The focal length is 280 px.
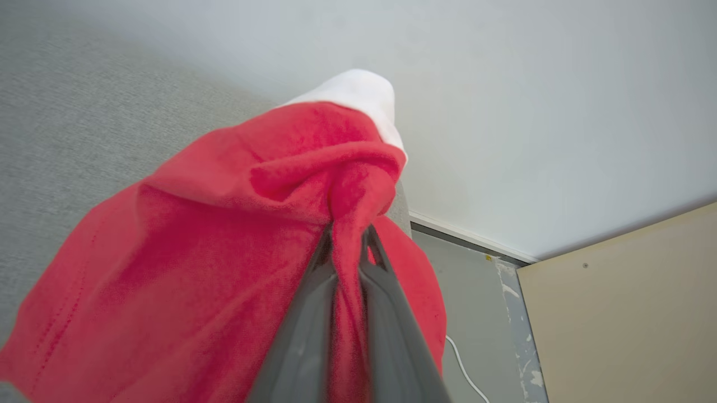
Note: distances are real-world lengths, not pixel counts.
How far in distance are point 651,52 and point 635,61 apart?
20 millimetres

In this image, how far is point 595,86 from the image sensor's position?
396 mm

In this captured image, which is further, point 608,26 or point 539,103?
point 539,103

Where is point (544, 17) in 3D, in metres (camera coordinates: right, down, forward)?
(0.232, -0.258, 0.328)

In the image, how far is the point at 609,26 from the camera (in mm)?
328

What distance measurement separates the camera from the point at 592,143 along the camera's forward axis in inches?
19.14

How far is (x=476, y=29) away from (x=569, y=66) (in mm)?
154

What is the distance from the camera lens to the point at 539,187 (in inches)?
23.32

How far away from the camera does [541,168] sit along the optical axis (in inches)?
21.31

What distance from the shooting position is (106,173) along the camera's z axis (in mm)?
178

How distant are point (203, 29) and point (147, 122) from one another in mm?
236

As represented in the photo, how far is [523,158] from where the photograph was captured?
0.519 meters

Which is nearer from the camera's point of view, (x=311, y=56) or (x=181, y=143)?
(x=181, y=143)

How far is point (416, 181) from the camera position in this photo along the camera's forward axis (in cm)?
58.4

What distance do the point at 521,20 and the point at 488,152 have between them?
8.65 inches

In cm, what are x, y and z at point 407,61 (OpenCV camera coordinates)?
(6.8, -22.9, 38.3)

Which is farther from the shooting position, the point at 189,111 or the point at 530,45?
the point at 530,45
